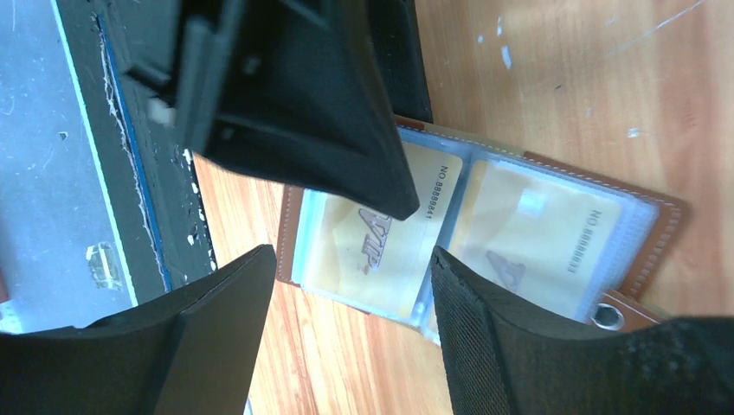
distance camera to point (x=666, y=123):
128 millimeters.
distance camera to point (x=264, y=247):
141 millimeters.
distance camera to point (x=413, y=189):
137 millimeters.
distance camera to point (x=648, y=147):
132 millimeters.
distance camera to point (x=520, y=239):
146 millimeters.
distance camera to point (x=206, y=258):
275 millimeters.
